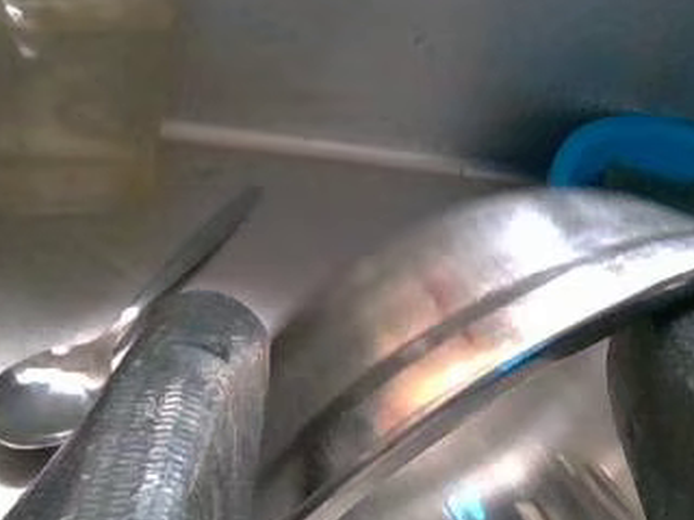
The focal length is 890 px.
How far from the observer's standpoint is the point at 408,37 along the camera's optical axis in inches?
15.41

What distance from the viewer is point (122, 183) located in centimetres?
37.6

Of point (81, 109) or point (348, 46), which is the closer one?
point (81, 109)

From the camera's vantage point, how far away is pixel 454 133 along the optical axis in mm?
436

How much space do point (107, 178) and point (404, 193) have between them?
0.477 ft

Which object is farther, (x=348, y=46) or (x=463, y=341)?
(x=348, y=46)

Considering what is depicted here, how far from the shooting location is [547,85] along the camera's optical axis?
1.382 feet

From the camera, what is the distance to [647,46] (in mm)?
410

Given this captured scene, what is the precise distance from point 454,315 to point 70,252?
11.71 inches

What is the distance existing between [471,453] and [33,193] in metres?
0.24

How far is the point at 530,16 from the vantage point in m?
0.39

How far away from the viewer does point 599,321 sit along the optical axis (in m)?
0.09

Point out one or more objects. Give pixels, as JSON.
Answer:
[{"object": "capped clear bottle", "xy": [72, 16]}, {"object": "spoon", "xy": [107, 354]}]

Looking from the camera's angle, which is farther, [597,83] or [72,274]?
[597,83]

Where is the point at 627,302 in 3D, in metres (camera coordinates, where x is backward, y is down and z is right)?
(-0.090, 0.004, 0.030)

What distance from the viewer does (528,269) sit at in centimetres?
10.0

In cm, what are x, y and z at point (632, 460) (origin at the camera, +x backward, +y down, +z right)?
(-9.3, 2.2, 3.1)
